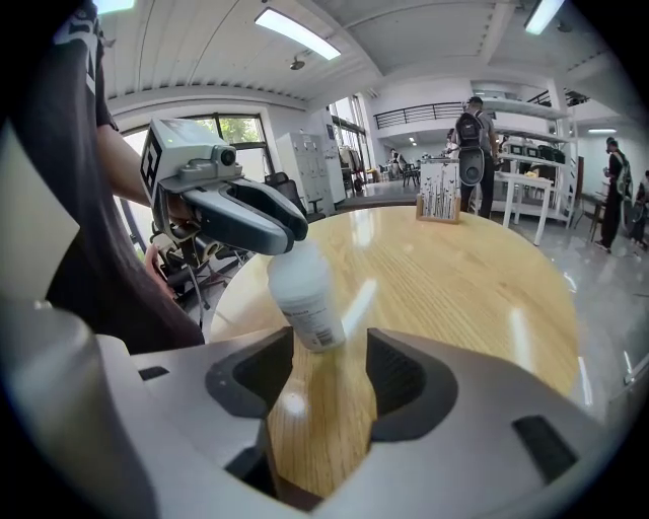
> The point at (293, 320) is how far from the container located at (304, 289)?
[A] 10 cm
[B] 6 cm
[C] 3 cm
C
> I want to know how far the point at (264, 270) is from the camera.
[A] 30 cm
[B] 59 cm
A
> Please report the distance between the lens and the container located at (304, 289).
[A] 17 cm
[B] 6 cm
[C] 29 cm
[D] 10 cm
D
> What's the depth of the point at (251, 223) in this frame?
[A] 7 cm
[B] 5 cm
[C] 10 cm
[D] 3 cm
C
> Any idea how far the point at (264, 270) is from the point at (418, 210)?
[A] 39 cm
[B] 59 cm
A
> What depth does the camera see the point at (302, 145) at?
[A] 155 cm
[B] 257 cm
B
